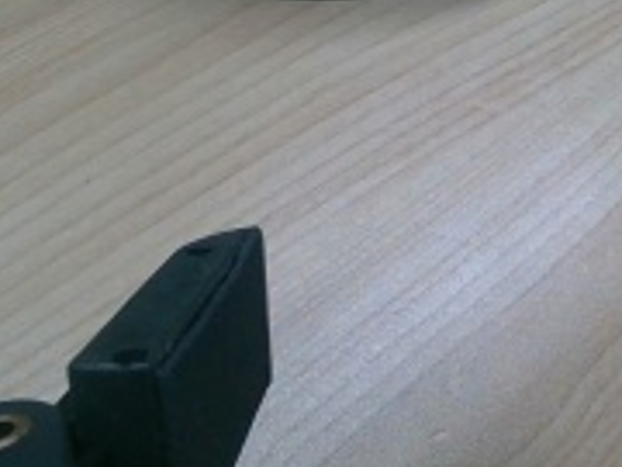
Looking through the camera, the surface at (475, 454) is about 12.8 centimetres away.
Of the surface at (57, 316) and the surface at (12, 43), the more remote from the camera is the surface at (12, 43).
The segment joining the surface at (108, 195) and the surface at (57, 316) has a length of 3.1 centimetres.
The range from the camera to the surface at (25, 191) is 17.4 centimetres.
